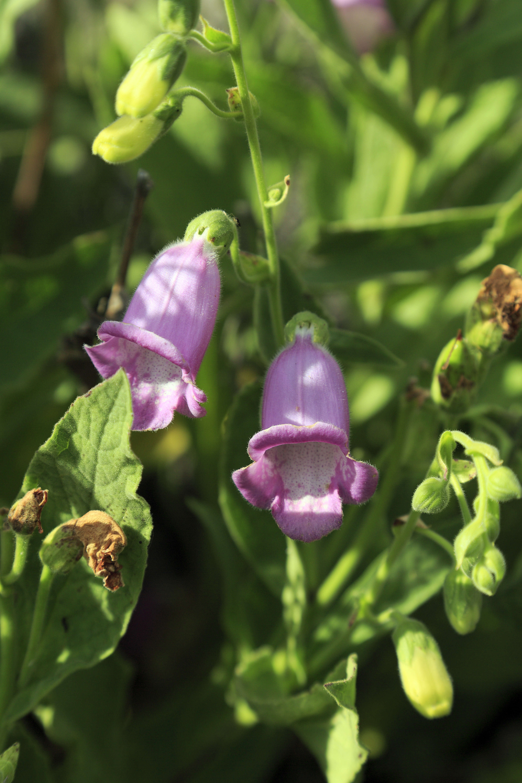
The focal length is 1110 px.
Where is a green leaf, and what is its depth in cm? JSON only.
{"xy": [74, 492], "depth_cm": 22.1}
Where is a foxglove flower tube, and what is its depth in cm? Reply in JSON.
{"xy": [304, 445], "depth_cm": 23.2}
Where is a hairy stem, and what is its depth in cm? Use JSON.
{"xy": [37, 623], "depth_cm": 22.0}
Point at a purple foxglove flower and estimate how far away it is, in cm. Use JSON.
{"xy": [168, 326], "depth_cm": 22.2}
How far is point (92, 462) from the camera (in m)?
0.22
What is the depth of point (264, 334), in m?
0.24
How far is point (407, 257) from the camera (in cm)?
30.5
